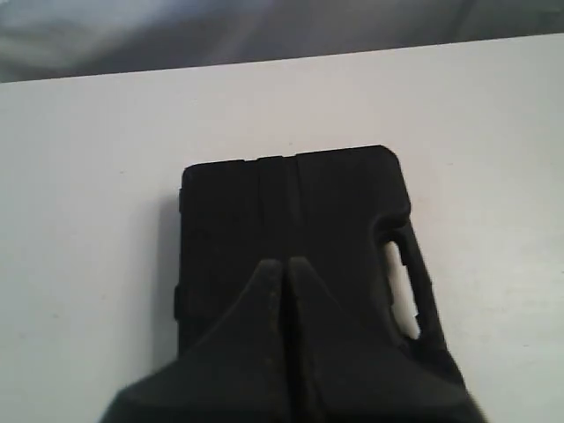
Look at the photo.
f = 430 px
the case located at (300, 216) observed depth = 39.2cm
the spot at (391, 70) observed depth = 56.3cm
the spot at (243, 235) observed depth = 38.1cm
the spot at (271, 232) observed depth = 38.3cm
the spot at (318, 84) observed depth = 54.9cm
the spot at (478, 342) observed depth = 39.7cm
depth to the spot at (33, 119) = 51.4cm
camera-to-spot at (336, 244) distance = 37.8cm
